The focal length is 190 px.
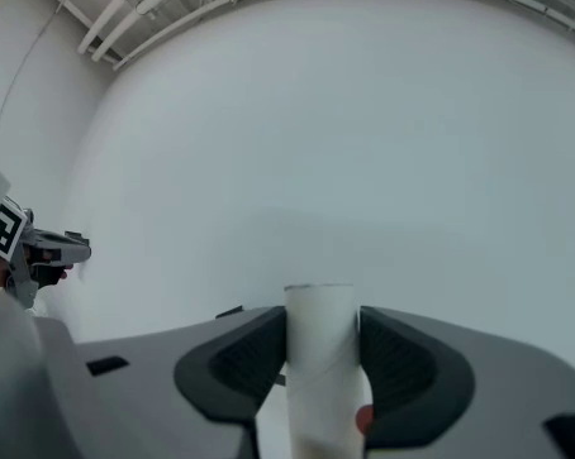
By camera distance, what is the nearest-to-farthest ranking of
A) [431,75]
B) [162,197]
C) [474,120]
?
[474,120]
[431,75]
[162,197]

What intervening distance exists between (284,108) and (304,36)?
0.34 meters

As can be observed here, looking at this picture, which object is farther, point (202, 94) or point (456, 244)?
point (202, 94)

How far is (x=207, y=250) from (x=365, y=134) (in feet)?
1.46

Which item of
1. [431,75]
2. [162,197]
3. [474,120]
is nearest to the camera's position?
[474,120]

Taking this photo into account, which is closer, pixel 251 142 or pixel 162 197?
pixel 251 142

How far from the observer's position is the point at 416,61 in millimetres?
318

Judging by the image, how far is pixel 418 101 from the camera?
31.1cm

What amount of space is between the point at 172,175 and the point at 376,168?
56.4cm

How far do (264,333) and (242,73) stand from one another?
70.9cm

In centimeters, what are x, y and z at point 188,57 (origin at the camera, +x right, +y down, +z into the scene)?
(-52.6, -80.9, 68.4)

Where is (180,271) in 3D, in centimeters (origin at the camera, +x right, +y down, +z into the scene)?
(-27.8, 11.0, 47.5)

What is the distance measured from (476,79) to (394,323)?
2.097 ft

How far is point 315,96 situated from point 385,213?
1.095ft

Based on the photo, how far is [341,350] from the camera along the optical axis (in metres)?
0.10

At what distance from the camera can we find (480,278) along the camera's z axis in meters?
0.24

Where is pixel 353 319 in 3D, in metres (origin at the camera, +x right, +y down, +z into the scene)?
(0.037, 0.053, 0.101)

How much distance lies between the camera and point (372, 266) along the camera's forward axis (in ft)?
1.04

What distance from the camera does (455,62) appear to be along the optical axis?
0.28 m

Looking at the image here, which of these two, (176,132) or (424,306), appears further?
(176,132)

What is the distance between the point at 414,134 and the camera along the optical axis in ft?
1.02

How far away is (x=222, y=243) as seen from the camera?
1.430 feet

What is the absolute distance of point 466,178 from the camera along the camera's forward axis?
0.866ft
